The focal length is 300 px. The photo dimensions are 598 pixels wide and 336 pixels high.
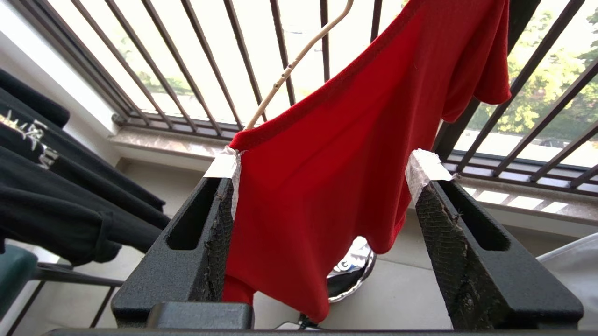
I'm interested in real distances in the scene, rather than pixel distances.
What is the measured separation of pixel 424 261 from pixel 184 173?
4.269 feet

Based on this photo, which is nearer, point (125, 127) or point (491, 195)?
point (491, 195)

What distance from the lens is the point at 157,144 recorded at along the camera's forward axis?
4.928 ft

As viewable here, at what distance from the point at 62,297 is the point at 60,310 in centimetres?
5.6

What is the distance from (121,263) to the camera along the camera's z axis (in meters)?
1.403

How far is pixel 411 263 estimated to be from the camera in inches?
50.76

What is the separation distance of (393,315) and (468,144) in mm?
742

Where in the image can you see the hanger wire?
[289,70]

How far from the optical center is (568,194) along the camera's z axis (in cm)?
105.7

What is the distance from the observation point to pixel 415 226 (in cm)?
133.7

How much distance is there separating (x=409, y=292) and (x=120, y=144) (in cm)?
156.6

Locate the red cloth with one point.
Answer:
[327, 163]

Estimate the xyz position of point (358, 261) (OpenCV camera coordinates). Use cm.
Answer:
(17.7, 30.7, 100.0)

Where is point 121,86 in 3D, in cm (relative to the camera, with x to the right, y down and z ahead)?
(-84.9, -38.1, 138.2)

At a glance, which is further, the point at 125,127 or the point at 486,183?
the point at 125,127

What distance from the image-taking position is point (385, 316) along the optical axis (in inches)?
48.93

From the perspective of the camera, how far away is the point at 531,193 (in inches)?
42.47

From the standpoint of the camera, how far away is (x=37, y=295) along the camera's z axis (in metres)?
1.398
